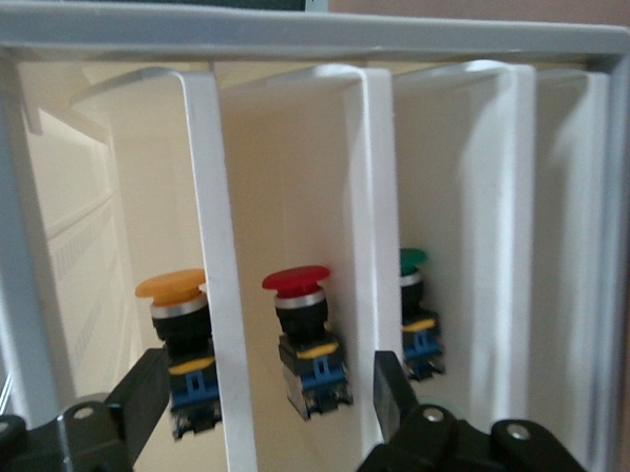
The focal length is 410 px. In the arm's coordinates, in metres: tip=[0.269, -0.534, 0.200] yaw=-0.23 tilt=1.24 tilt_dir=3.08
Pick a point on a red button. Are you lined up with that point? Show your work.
Red button: at (294, 279)
Spot straight below the gripper: (495, 326)
Offset right in the image ≈ -0.057 m
Offset up in the image ≈ 0.016 m
Image right, in the arm's axes = (cos(yaw), sin(yaw)) = (cos(-0.23), sin(-0.23)) = (0.974, -0.228)
Image up, in the arm's axes = (-sin(yaw), cos(yaw)) = (0.228, 0.974)
Move = offset right × image right + offset up × image up = -0.057 × (0.974, -0.228) + 0.016 × (0.228, 0.974) = (-0.052, 0.029) m
Target = tip + move = (0.269, -0.534) + (-0.052, 0.029) = (0.217, -0.505) m
Distance to move = √((-0.052)² + 0.029²) = 0.060 m
Lined up (within 0.02 m)? 0.060 ≥ 0.02, so no
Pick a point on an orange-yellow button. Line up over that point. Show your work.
Orange-yellow button: at (171, 287)
Spot straight below the gripper: (495, 326)
Offset right in the image ≈ -0.051 m
Offset up in the image ≈ 0.024 m
Image right, in the arm's axes = (cos(yaw), sin(yaw)) = (cos(-0.23), sin(-0.23)) = (0.974, -0.228)
Image up, in the arm's axes = (-sin(yaw), cos(yaw)) = (0.228, 0.974)
Move = offset right × image right + offset up × image up = -0.051 × (0.974, -0.228) + 0.024 × (0.228, 0.974) = (-0.044, 0.035) m
Target = tip + move = (0.269, -0.534) + (-0.044, 0.035) = (0.225, -0.499) m
Distance to move = √((-0.044)² + 0.035²) = 0.056 m
Lined up before the move (within 0.02 m)? 0.056 ≥ 0.02, so no
